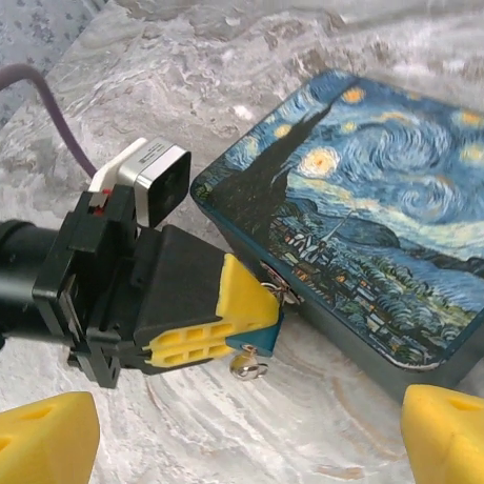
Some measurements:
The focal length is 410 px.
For the longest reach from an image edge to the box at column 411, row 210, should the arm enter from the right or left edge?
(a) right
(b) left

b

Which side of the photo is the box at column 411, row 210 on, left or right?
(a) left
(b) right

b

